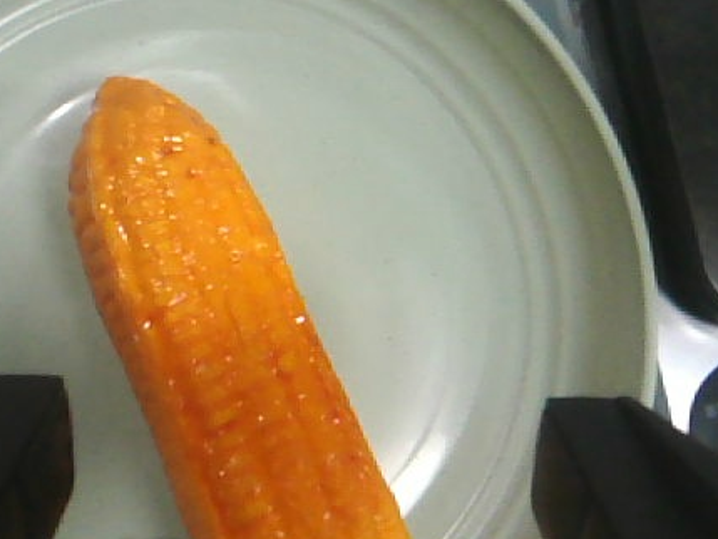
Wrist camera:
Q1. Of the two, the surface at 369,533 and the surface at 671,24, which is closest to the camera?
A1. the surface at 369,533

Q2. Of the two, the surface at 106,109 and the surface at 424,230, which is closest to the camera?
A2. the surface at 106,109

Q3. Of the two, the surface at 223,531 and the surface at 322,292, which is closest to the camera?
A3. the surface at 223,531

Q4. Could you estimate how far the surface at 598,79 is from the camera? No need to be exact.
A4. ~20cm

